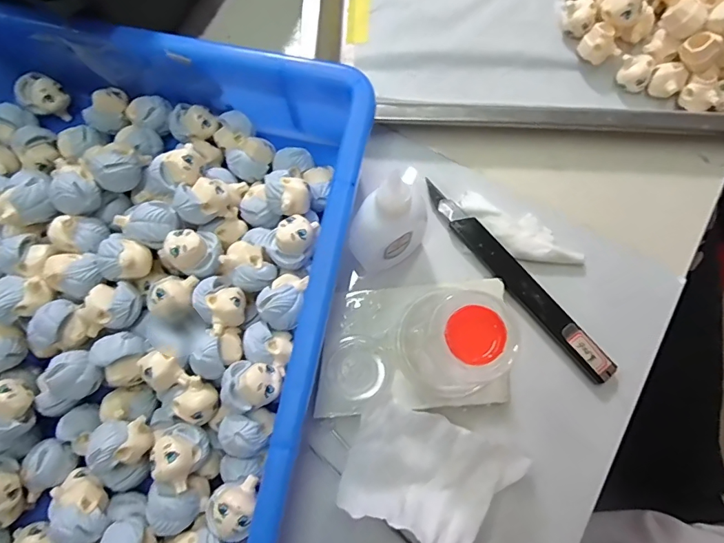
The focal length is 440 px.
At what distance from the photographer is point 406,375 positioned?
9.60 inches

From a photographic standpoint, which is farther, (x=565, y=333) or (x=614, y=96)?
(x=614, y=96)

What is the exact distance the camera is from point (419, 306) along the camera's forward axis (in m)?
0.25

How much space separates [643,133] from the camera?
0.904 ft

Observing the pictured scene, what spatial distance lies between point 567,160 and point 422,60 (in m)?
0.12

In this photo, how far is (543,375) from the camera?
0.25 metres

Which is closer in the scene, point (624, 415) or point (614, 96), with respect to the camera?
point (624, 415)

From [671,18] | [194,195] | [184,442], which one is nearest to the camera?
[184,442]

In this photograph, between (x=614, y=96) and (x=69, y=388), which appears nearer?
(x=69, y=388)

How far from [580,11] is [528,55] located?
0.04 meters

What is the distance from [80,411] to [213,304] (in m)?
0.10

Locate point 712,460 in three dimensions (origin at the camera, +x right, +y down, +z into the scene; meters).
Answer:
(0.328, 0.177, 0.412)

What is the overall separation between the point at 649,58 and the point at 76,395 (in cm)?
38.0

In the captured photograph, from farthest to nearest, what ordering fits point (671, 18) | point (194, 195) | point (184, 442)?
point (671, 18) > point (194, 195) > point (184, 442)

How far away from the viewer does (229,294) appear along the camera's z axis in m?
0.22

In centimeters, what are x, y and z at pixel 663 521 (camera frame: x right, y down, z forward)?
(24.3, 20.2, 35.6)

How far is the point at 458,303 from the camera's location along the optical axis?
0.25 metres

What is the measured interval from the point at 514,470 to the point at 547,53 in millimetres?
262

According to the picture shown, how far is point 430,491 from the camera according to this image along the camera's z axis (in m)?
0.24

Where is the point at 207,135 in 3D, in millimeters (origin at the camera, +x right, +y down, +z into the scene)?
(-92, -81, 262)

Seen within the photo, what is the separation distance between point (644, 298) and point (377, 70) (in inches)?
8.63

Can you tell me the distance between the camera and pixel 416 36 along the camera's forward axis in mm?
299

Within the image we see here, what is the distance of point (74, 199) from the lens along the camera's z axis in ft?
0.75
